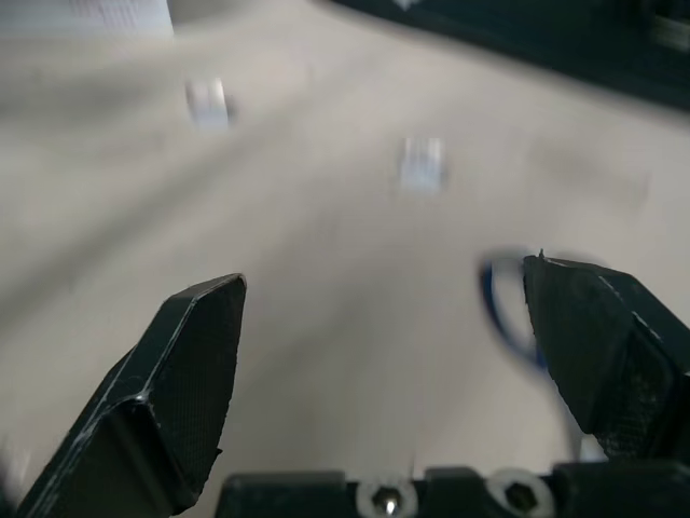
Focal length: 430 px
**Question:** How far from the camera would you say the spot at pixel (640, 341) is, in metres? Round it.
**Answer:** 0.06 metres

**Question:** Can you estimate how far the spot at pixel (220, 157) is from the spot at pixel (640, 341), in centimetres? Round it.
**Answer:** 29 centimetres

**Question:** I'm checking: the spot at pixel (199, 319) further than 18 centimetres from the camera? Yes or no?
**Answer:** no

